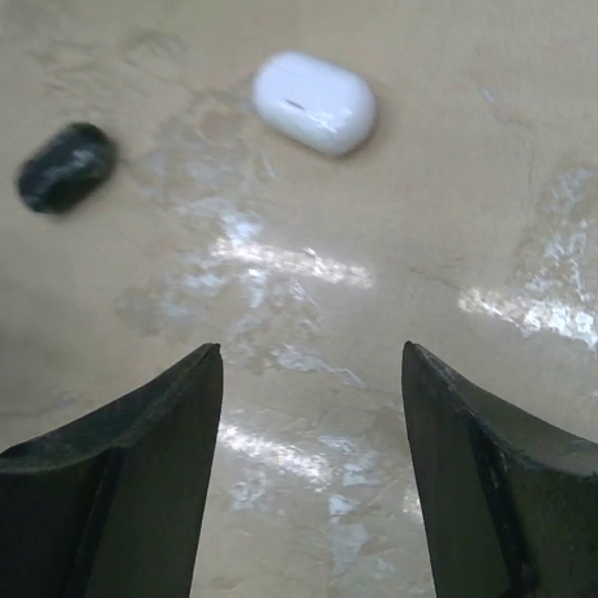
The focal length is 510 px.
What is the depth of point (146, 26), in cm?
32.1
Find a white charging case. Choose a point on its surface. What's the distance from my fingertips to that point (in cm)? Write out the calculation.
Where the fingertips would meet: at (310, 355), depth ~ 14.9 cm
White charging case: at (312, 99), depth ~ 24.2 cm
Forward = object depth - fingertip depth = 24.2 - 14.9 = 9.3 cm
Right of the fingertips ~ 0.0 cm
Down from the fingertips ~ -10.9 cm
Distance = sqrt(forward**2 + right**2 + down**2) = sqrt(9.3**2 + 0.0**2 + (-10.9)**2) = 14.3 cm
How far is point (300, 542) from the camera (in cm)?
23.5
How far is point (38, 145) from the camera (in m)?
0.340
